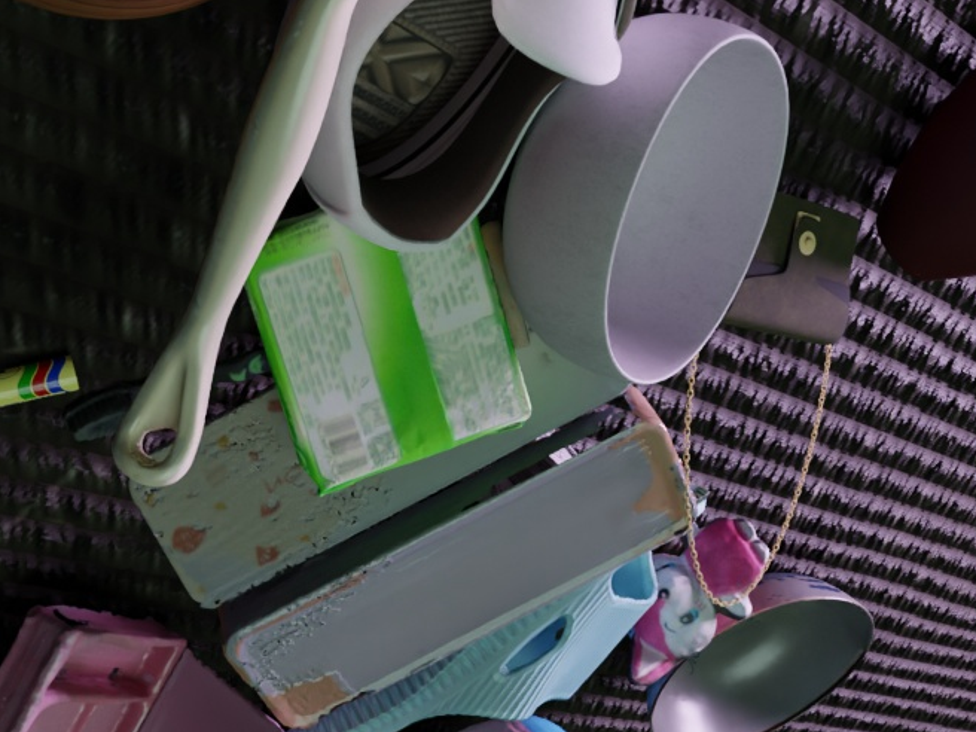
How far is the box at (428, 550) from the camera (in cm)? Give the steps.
Edges: (237, 675), (671, 449)
True size ≈ 21.3 cm
Apparent size = √((671 - 237)² + (675 - 449)²) = 489 px
Focal length ≈ 1370 px
Depth = focal length × true size / apparent size = 1370 × 21.3 / 489 = 59.7 cm
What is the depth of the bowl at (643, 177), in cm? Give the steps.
Edges: (713, 18), (573, 364)
True size ≈ 13.9 cm
Apparent size = √((713 - 573)² + (364 - 18)²) = 373 px
Depth = focal length × true size / apparent size = 1370 × 13.9 / 373 = 51.1 cm
